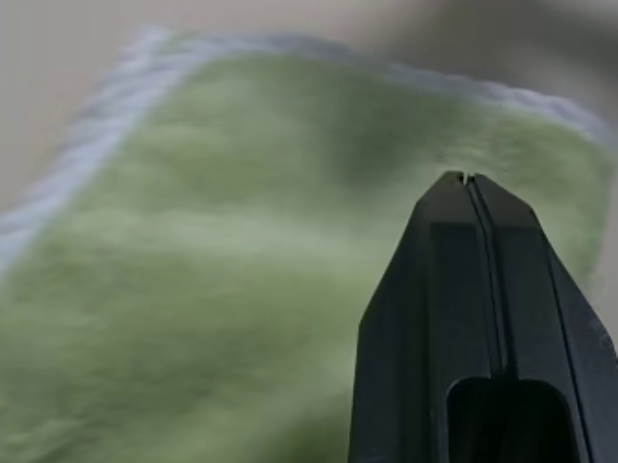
In this image, which is closer: the point at (572, 364) or the point at (433, 107)?
1) the point at (572, 364)
2) the point at (433, 107)
1
Please report the distance between the lens and the point at (458, 265).
1) 5.8 centimeters
2) 9.2 centimeters
3) 14.6 centimeters
2
What distance separates the point at (420, 103) from the camera?
1) 16.4 centimeters
2) 11.4 centimeters
3) 34.3 centimeters
4) 23.7 centimeters
4
